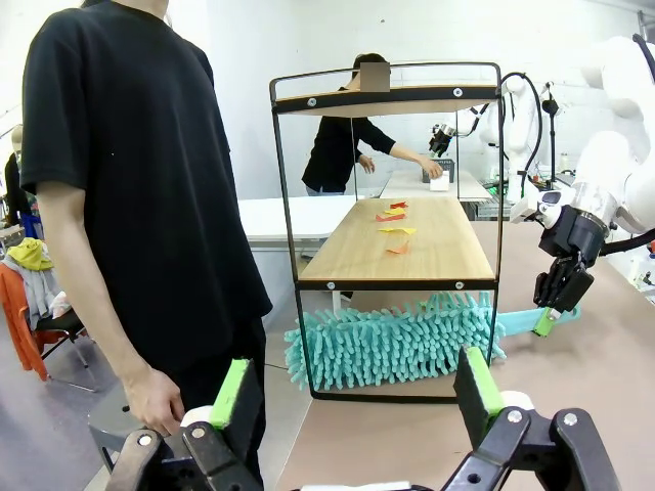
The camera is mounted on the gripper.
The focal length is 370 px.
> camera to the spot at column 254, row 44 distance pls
2300 mm.
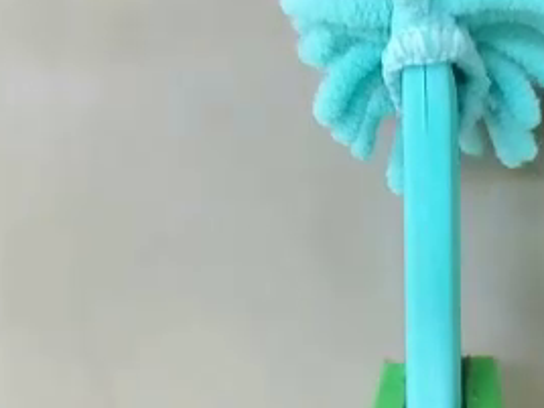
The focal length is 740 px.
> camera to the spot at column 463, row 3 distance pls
127 mm.
